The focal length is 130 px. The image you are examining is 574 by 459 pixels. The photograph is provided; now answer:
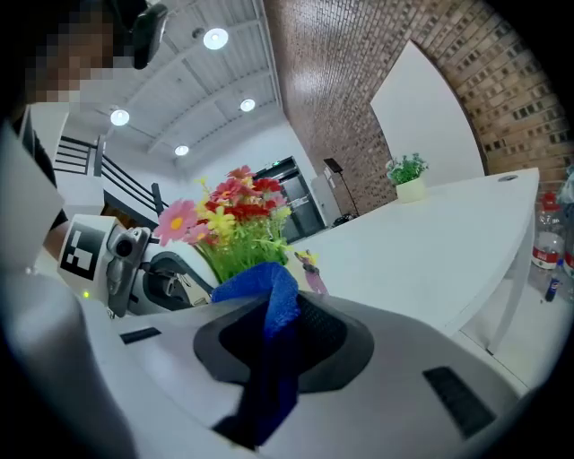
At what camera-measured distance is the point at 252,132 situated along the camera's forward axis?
4876 mm

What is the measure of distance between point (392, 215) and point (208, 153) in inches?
263.61

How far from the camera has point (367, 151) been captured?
172.4cm

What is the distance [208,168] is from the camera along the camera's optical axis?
16.545 ft

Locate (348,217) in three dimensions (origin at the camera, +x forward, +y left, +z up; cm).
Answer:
(319.7, -150.8, 20.0)

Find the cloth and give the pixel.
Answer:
(282, 304)

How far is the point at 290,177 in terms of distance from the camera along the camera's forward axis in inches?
201.50

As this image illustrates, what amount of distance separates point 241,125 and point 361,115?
529.9 cm

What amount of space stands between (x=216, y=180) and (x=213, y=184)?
18.8cm

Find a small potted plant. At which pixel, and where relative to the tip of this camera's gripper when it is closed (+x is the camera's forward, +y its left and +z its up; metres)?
[408, 176], offset (0.291, -0.468, 0.241)

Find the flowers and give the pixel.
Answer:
(234, 216)

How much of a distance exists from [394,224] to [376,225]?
0.071 meters

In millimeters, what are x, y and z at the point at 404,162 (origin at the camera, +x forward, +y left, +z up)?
(391, -446, 239)

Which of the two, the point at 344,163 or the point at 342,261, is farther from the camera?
the point at 344,163

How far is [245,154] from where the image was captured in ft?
16.374

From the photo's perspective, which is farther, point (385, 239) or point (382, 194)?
point (382, 194)

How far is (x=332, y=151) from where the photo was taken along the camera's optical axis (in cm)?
280.7

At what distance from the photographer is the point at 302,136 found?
13.920 ft

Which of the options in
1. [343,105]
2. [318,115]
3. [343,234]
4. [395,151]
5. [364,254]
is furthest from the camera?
[318,115]

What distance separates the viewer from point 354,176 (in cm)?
242.5
